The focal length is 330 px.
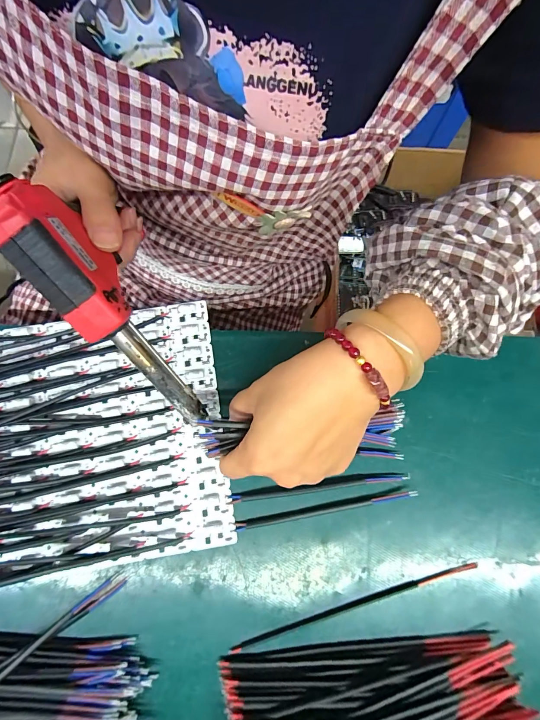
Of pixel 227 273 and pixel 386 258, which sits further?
pixel 227 273

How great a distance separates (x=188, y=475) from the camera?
25.7 centimetres

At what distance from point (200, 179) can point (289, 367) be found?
0.409 ft

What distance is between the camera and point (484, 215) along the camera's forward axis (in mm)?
201

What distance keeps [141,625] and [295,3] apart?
376mm

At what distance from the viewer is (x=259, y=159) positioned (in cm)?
18.0

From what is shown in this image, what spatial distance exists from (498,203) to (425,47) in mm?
109

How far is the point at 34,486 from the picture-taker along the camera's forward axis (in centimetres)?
24.9

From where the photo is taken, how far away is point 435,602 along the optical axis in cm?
24.4

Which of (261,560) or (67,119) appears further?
(261,560)

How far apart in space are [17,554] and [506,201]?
1.391 feet

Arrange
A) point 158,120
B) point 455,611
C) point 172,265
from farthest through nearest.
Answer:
point 172,265
point 455,611
point 158,120

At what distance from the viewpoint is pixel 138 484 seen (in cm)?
25.4

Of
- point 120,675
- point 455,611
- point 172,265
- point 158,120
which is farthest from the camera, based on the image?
point 172,265

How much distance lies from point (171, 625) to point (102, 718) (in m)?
0.059

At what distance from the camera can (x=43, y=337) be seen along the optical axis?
0.274 m

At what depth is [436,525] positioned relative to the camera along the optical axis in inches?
10.01

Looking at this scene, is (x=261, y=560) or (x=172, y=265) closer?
(x=261, y=560)

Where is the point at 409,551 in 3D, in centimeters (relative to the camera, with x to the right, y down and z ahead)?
(10.7, 14.7, 24.9)

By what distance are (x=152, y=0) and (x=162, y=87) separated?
34mm

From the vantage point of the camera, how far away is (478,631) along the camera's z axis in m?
0.240

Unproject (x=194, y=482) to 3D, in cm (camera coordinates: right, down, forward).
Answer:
(-6.0, 9.6, 25.6)

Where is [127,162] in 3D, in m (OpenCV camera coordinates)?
(-0.085, -0.119, 0.195)
